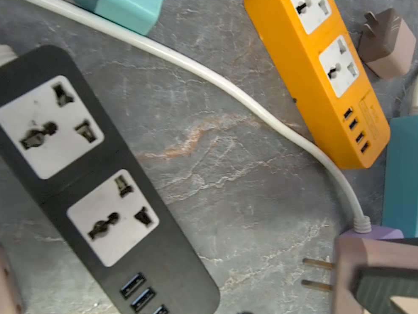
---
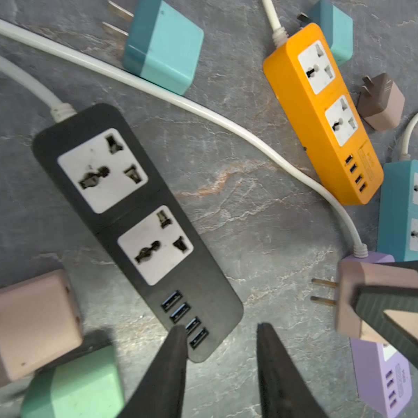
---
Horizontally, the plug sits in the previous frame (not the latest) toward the right.
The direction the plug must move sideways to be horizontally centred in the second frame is left.
